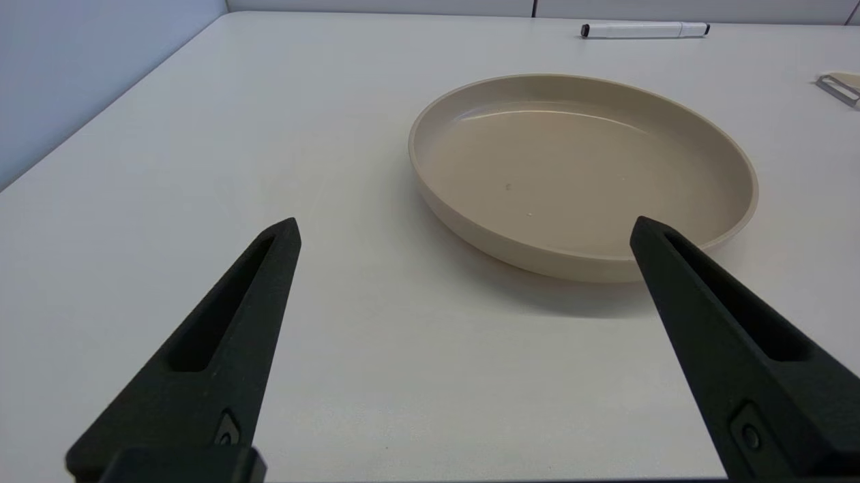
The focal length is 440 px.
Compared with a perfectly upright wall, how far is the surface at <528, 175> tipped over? 88°
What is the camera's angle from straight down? 48°
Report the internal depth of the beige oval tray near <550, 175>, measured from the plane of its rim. 1.1 inches
